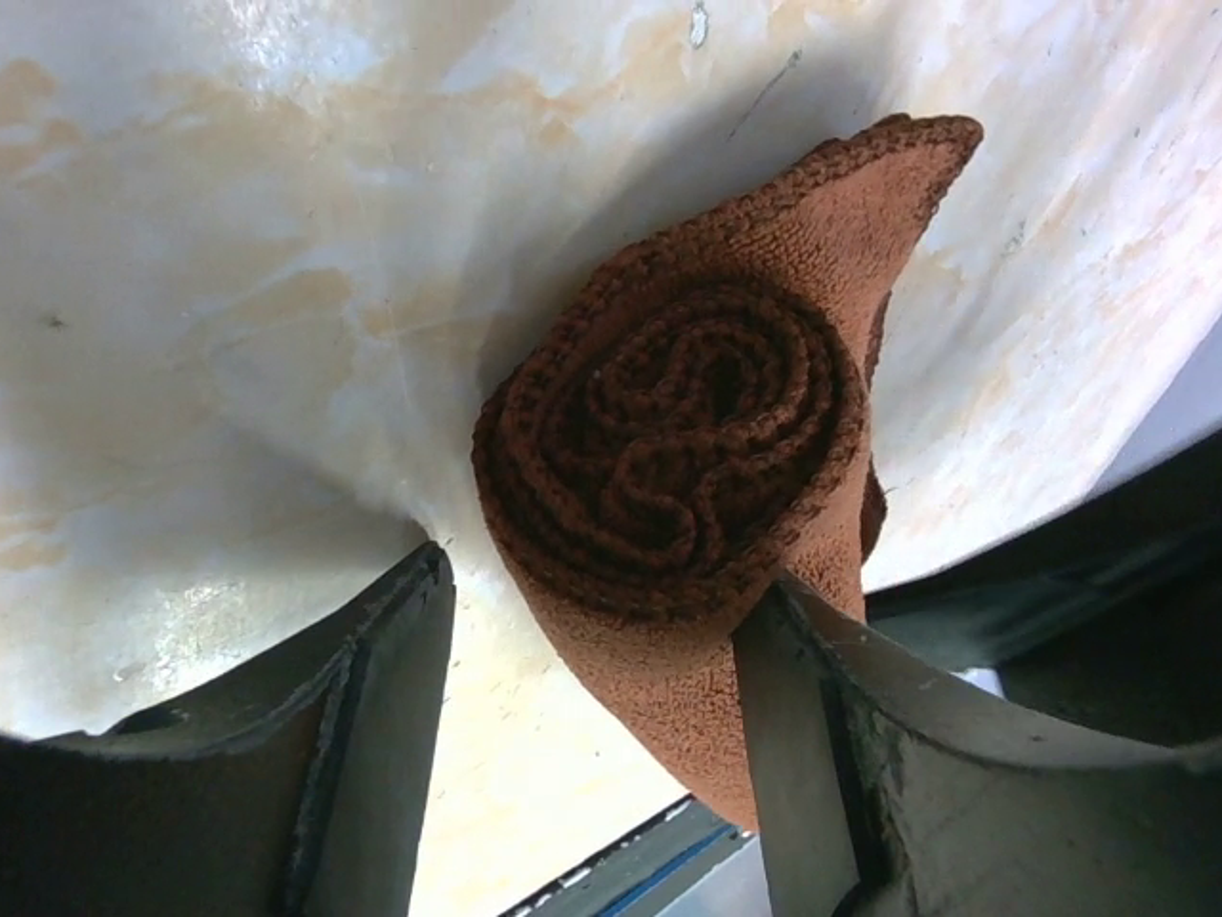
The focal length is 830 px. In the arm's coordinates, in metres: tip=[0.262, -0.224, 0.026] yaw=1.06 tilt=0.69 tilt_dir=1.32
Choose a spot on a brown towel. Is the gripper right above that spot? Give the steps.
Brown towel: at (673, 472)
Spot straight below the gripper: (588, 565)
Error right in the image ≈ 0.006 m
Error up in the image ≈ 0.028 m
Image right, in the arm's axes = (cos(yaw), sin(yaw)) = (cos(1.06), sin(1.06)) = (0.489, 0.872)
Image up, in the arm's axes = (-sin(yaw), cos(yaw)) = (-0.872, 0.489)
Move = error right × image right + error up × image up = 0.006 × (0.489, 0.872) + 0.028 × (-0.872, 0.489) = (-0.021, 0.019) m
New position = tip + move = (0.262, -0.224) + (-0.021, 0.019) = (0.241, -0.205) m
Distance to move = √((-0.021)² + 0.019²) = 0.028 m
Lined up (within 0.02 m)? 0.028 ≥ 0.02, so no
